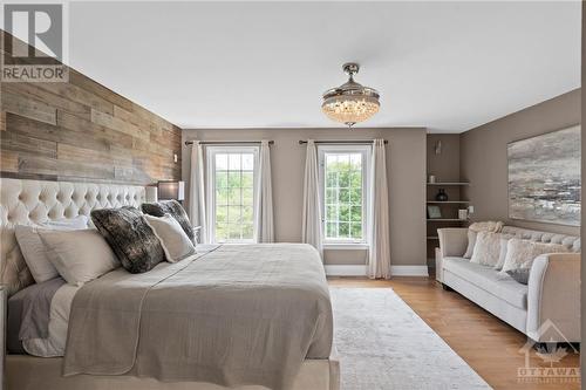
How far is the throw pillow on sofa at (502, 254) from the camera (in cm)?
379.9
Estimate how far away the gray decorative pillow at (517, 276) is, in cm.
319.3
